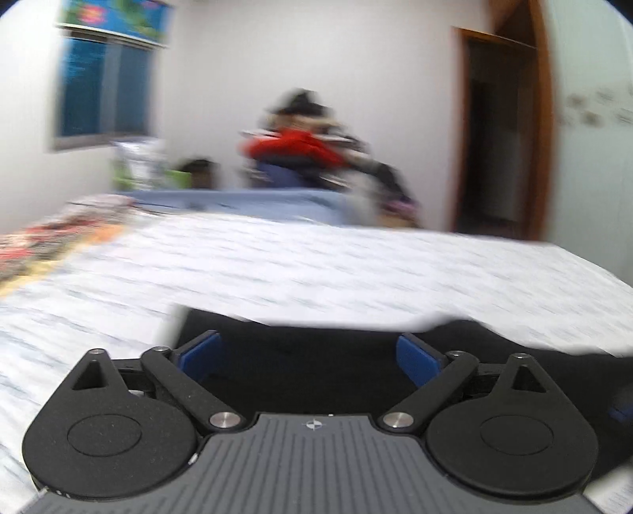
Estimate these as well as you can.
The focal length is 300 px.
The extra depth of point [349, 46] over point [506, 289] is one hundred fifty-eight centimetres.
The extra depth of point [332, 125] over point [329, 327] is one hundred seventy-two centimetres.
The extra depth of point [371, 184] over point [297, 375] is one hundred eighty-two centimetres.
